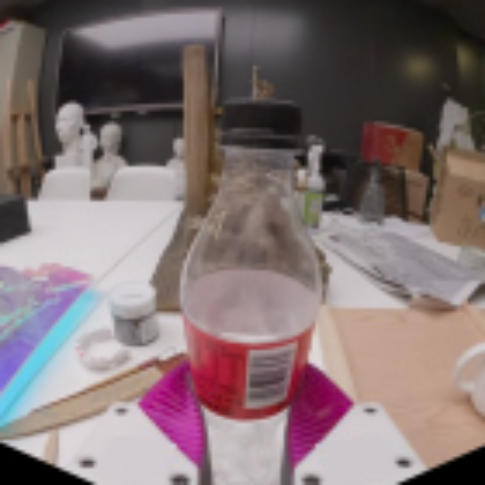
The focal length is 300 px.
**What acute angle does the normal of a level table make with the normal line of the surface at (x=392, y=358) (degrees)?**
1

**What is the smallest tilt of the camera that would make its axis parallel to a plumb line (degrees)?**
70

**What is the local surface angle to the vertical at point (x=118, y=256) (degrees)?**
90

